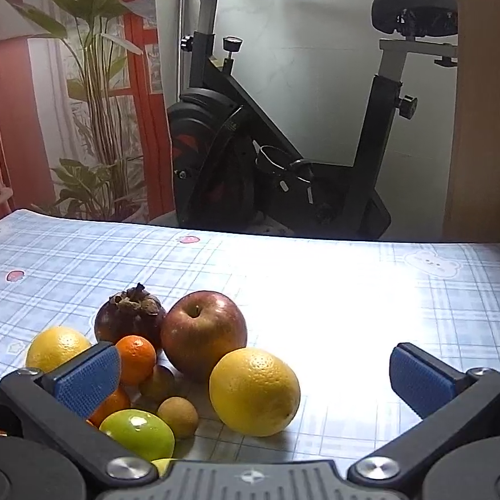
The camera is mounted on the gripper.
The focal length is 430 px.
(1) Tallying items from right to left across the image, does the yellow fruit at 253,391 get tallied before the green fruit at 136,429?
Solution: Yes.
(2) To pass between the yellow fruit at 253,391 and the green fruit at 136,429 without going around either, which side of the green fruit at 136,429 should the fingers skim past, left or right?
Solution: Right.
